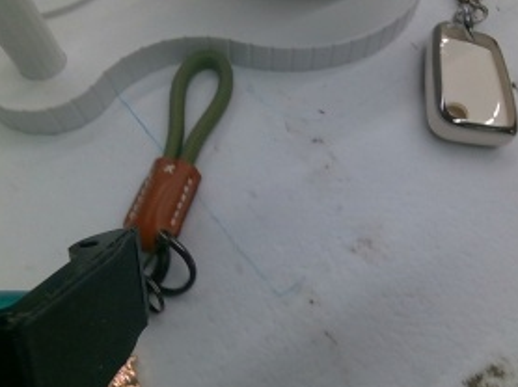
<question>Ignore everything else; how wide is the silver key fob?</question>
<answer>1.6 in or so.</answer>
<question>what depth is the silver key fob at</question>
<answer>Its depth is about 7.3 in.</answer>
